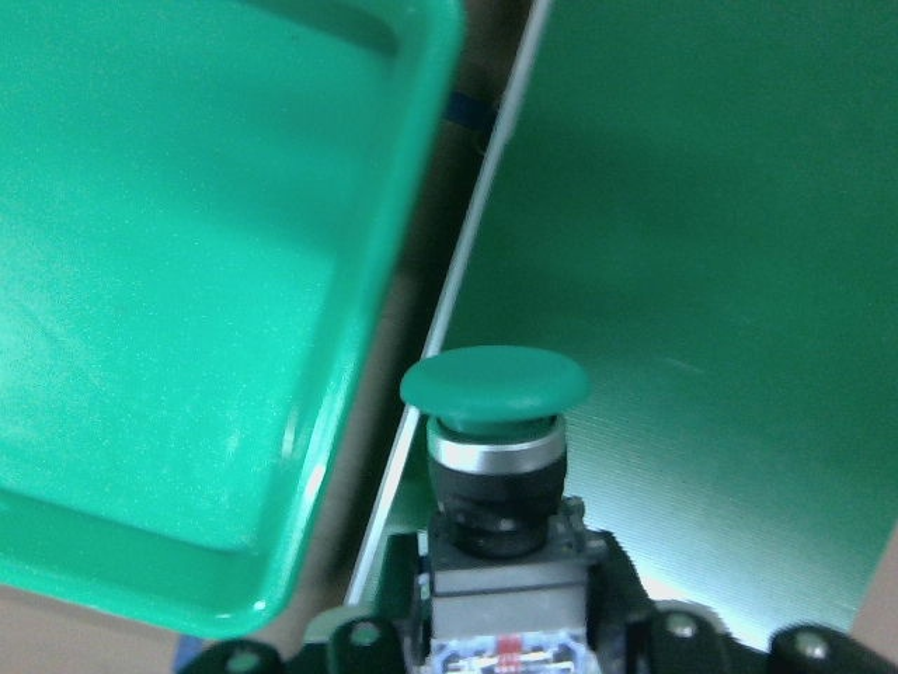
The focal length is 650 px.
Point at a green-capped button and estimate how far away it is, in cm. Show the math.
Location: (487, 392)
Opposite edges: (400, 391), (587, 391)
Apparent size = 587 − 400 = 187 px
Actual size ≈ 3.9 cm
Distance = focal length × actual size ÷ apparent size = 650 × 3.9 ÷ 187 = 13.6 cm
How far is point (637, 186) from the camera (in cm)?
18.0
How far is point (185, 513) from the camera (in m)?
0.253
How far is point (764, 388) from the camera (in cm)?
19.3
